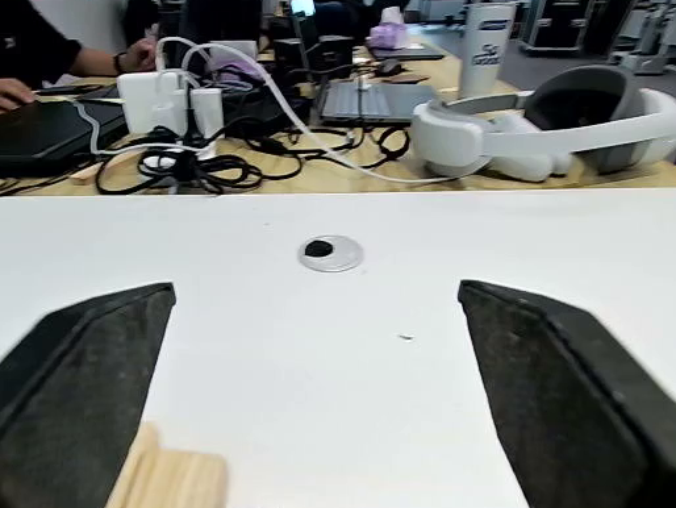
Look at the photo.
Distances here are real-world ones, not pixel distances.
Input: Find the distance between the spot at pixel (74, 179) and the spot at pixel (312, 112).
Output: Roughly 39.3 cm.
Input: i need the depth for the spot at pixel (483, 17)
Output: Roughly 75.4 cm.
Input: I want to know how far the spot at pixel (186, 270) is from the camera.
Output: Roughly 30.8 cm.
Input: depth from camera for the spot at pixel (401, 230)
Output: Roughly 37.3 cm.
